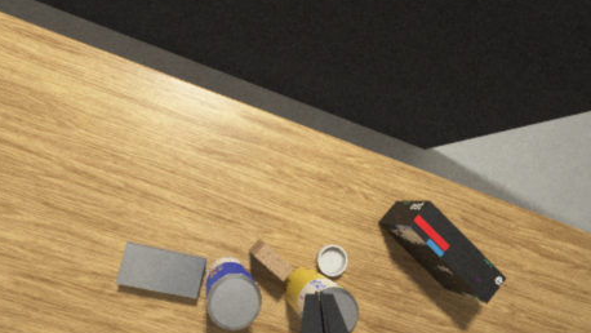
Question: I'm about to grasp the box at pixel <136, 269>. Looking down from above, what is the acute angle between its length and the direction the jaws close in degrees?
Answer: Approx. 14°.

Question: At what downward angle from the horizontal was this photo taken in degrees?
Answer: Approx. 77°.

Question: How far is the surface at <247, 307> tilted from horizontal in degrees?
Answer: Approx. 0°.

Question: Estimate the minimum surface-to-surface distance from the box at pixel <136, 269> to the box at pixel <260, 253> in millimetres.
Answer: Approx. 54mm.

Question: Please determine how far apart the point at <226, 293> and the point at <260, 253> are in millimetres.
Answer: Approx. 90mm.

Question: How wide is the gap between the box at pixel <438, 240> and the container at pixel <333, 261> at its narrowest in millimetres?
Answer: Approx. 64mm.

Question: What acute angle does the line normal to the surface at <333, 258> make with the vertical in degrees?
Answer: Approx. 1°.

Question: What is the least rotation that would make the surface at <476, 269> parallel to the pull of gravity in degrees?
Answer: Approx. 90°.

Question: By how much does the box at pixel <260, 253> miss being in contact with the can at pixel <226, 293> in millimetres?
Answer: Approx. 17mm.

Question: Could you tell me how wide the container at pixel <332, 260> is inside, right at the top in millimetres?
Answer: Approx. 35mm.

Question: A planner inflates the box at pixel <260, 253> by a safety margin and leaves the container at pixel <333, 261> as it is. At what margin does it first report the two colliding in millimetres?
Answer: Approx. 40mm.

